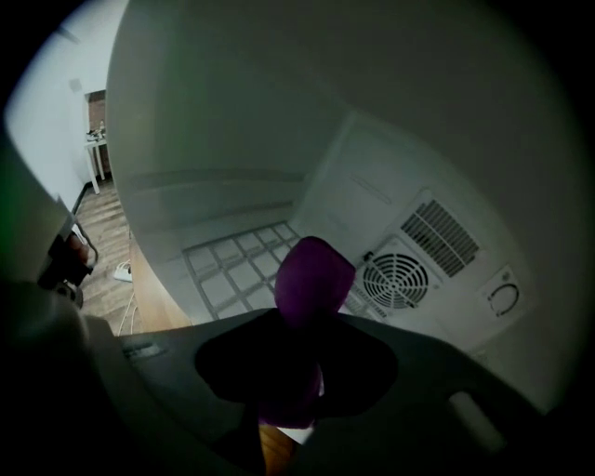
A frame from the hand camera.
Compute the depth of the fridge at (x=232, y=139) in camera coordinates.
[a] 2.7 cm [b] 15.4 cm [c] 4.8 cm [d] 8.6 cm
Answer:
[d]
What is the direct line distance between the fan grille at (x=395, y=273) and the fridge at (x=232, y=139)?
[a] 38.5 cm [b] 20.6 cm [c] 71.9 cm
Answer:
[b]
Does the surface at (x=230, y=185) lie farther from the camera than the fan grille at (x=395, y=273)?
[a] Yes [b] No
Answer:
[b]
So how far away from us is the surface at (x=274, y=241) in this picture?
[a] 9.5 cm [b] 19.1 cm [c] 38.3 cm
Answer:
[b]
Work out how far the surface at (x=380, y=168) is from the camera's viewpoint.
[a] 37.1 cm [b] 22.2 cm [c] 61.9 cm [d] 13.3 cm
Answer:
[d]
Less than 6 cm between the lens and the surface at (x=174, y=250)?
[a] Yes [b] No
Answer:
[b]
